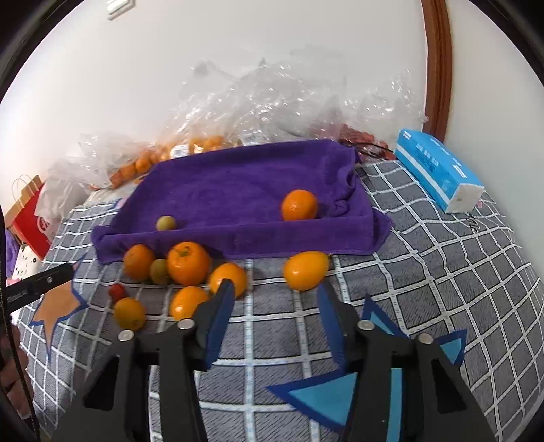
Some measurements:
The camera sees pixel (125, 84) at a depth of 33.2 cm.
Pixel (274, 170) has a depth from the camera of 32.3 cm.
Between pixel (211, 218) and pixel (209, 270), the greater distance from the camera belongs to pixel (211, 218).
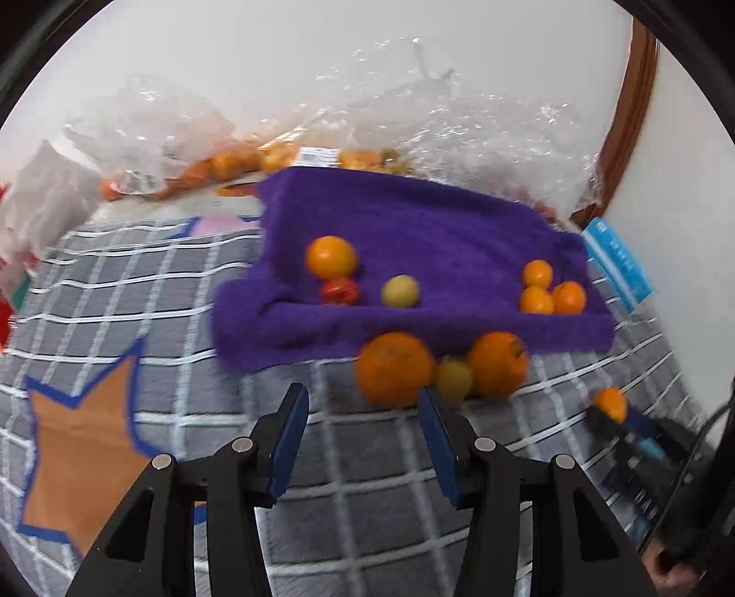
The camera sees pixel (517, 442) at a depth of 14.6 cm.
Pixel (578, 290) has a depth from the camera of 20.5 cm.
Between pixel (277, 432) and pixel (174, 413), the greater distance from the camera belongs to pixel (174, 413).
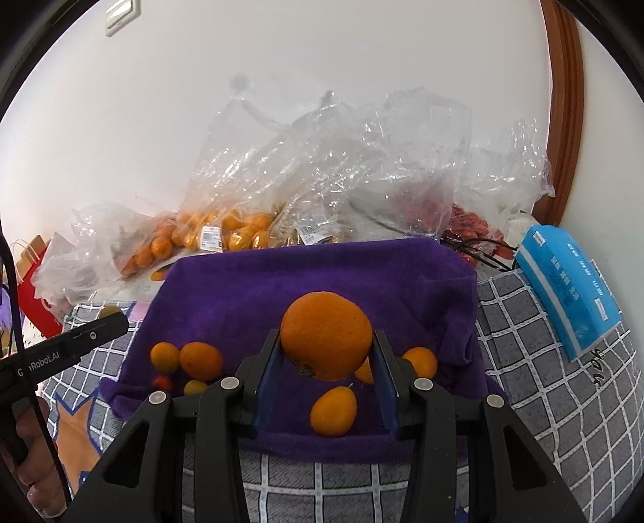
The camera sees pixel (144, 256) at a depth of 34.5 cm.
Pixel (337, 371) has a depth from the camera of 10.3 cm.
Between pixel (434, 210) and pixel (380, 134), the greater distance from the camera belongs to pixel (434, 210).
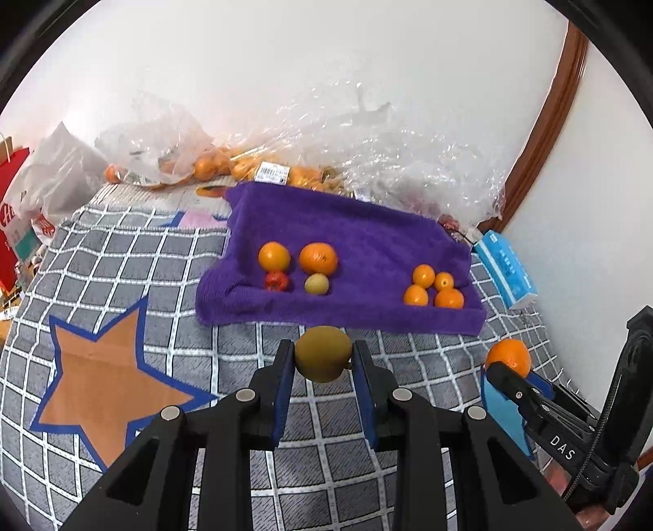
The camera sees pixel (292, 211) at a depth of 34.8 cm.
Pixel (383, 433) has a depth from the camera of 6.3 cm.
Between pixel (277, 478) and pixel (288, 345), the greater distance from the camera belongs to pixel (277, 478).
